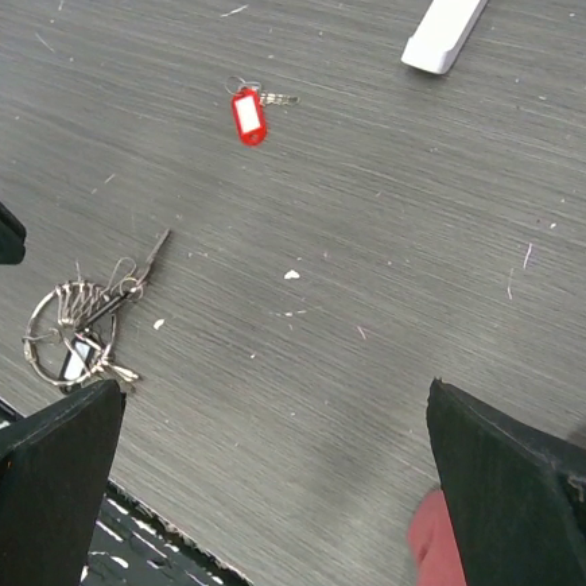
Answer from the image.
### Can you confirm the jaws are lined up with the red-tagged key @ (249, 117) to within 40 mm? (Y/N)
N.

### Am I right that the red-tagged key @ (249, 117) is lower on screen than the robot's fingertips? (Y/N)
N.

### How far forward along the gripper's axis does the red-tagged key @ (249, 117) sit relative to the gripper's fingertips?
12.0 in.

